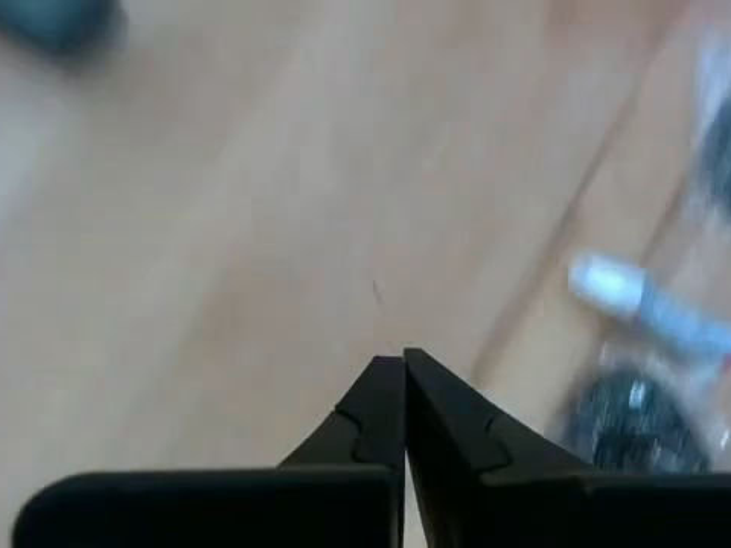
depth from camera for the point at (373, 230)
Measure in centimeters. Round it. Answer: roughly 21cm
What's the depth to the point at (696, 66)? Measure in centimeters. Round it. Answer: roughly 26cm
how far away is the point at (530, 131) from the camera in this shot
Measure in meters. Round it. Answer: roughly 0.23m
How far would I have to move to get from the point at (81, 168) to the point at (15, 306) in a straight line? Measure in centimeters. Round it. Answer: roughly 6cm
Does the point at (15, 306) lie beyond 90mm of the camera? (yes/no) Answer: yes
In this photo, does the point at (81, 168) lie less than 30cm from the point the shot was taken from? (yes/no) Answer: yes
